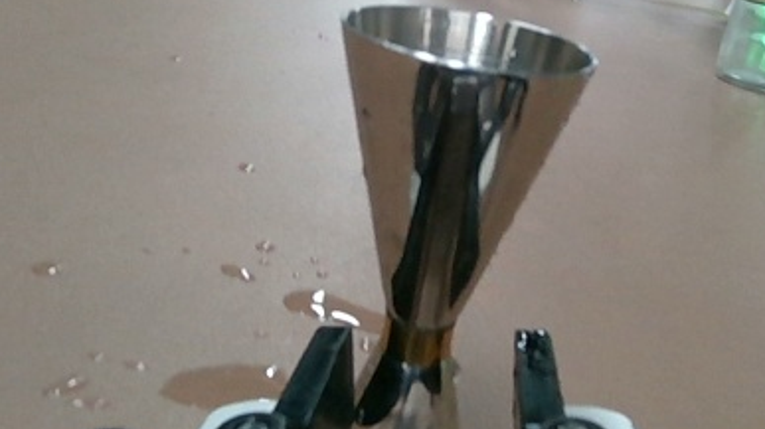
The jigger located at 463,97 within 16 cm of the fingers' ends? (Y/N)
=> Y.
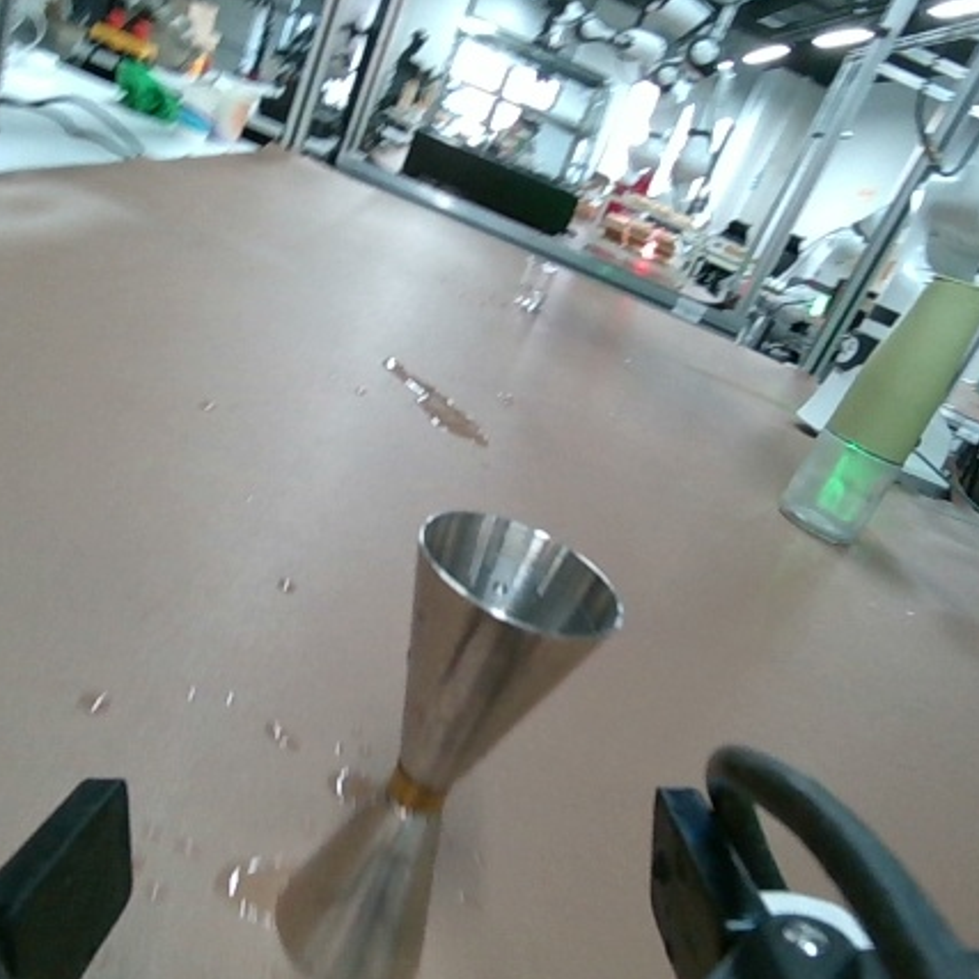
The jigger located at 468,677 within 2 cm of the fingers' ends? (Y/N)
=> N.
